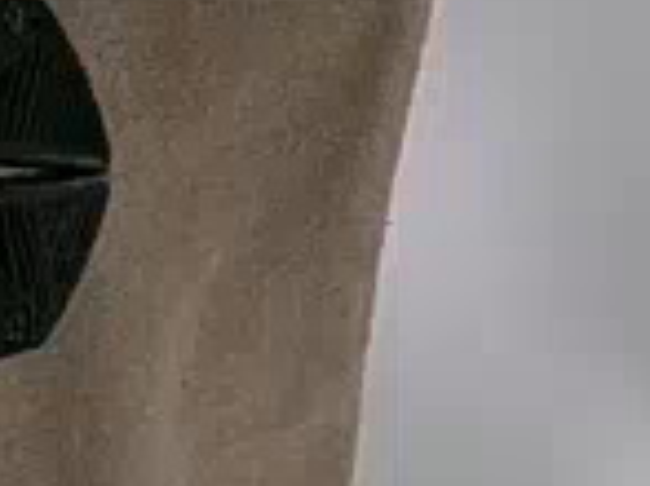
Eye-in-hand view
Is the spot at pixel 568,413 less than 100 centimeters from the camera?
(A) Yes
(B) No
(A)
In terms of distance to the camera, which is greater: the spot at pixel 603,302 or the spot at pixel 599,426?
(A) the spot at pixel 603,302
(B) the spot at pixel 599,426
(B)
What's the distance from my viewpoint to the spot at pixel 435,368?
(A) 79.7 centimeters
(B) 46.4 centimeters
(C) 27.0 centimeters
(B)
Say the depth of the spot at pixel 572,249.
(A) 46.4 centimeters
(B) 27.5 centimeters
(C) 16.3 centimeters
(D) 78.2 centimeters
(A)
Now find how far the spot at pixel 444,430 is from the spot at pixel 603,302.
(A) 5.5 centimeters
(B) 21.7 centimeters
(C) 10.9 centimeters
(C)
